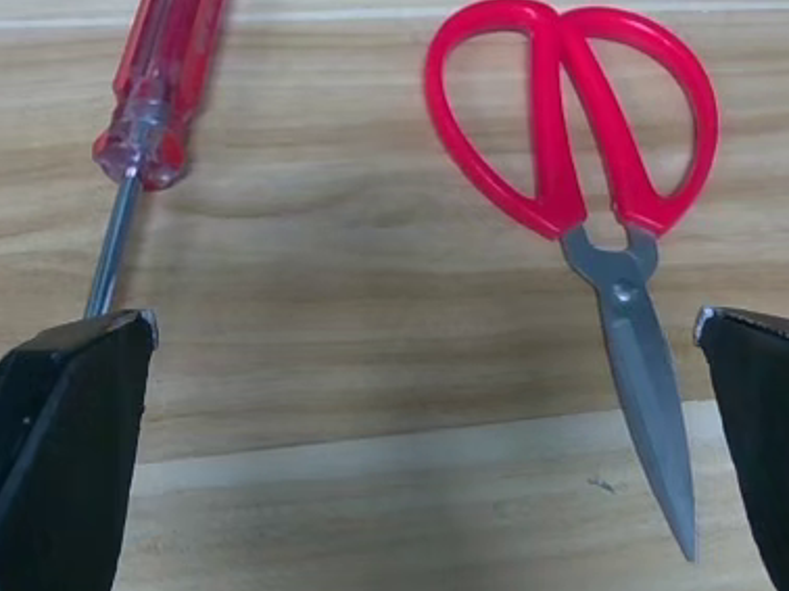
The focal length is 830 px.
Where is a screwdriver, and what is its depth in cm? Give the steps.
Pixel: (170, 44)
Edges: (114, 114), (186, 137)
Span in the image = √((186 - 114)² + (137 - 114)²) = 76 px
Actual span ≈ 1.9 cm
Distance = focal length × actual span / span in the image = 830 × 1.9 / 76 = 20.8 cm
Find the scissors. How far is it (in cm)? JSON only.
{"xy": [648, 211], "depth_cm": 21.7}
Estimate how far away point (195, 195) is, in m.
0.216
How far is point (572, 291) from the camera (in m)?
0.214
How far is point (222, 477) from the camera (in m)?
0.181
